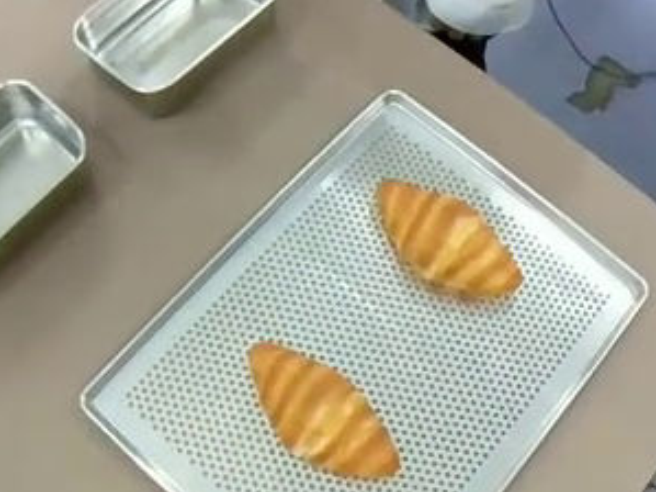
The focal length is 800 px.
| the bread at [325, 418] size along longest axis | 125mm |
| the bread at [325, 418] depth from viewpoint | 591mm |
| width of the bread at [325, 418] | 67mm |
